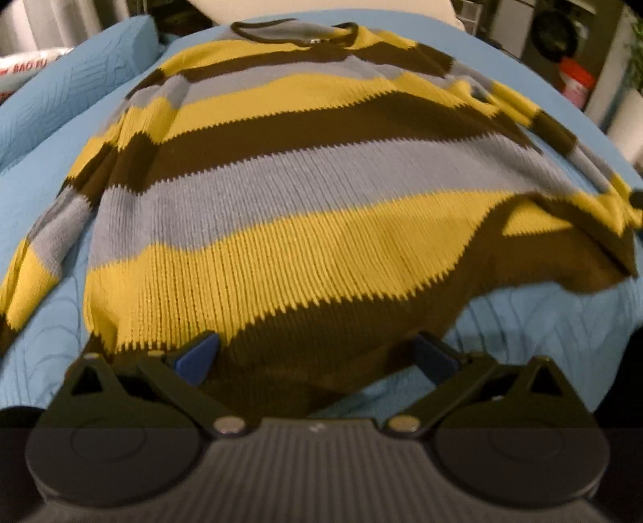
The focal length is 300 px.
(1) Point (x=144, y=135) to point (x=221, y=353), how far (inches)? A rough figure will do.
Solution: 9 in
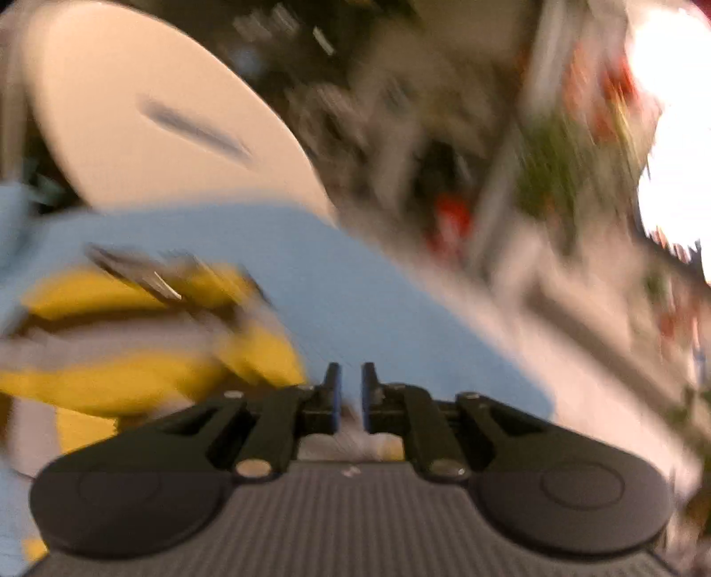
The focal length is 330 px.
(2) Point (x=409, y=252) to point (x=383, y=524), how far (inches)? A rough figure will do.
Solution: 94 in
